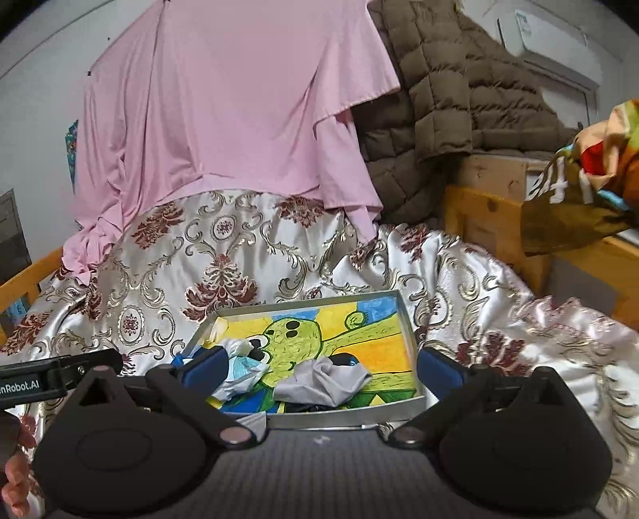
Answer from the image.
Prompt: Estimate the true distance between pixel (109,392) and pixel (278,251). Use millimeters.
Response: 537 mm.

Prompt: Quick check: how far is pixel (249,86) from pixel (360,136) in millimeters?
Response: 480 mm.

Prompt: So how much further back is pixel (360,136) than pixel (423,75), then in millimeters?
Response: 210 mm.

